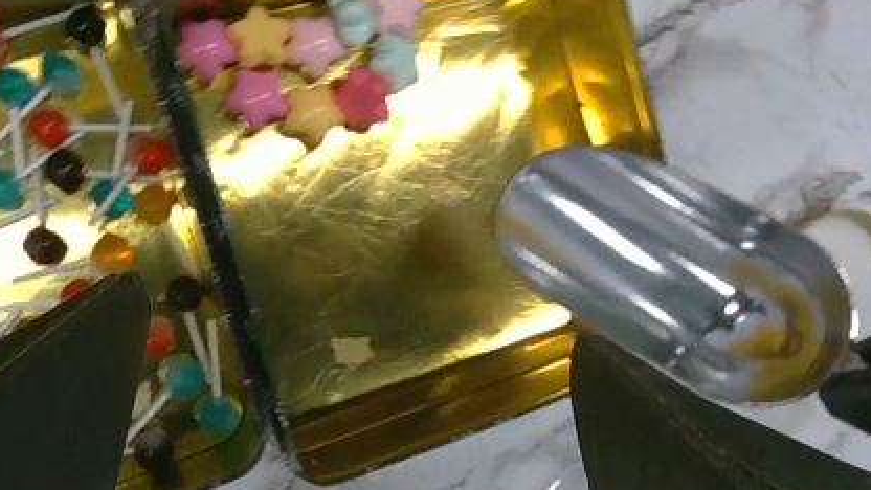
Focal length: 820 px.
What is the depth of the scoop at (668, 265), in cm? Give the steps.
Physical span ≈ 10.9 cm
Opposite edges: (516, 176), (835, 364)
Span in the image = √((835 - 516)² + (364 - 176)²) = 370 px
Distance from the camera = focal length · physical span / span in the image = 820 · 10.9 / 370 = 24.2 cm
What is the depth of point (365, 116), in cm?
31.3
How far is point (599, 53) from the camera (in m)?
0.331
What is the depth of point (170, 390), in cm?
29.6
